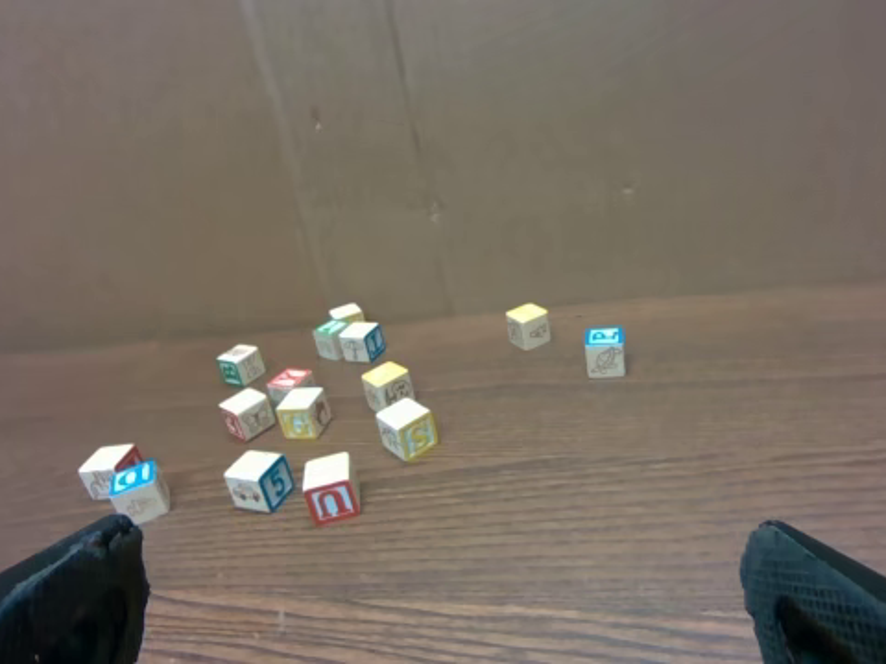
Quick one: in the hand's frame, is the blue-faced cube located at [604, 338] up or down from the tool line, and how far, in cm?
down by 13.3 centimeters
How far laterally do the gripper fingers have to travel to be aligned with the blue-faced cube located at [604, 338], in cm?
right by 11.4 centimeters
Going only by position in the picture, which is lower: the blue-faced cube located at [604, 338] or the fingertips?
the fingertips
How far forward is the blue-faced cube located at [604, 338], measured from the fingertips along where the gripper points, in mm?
about 361 millimeters
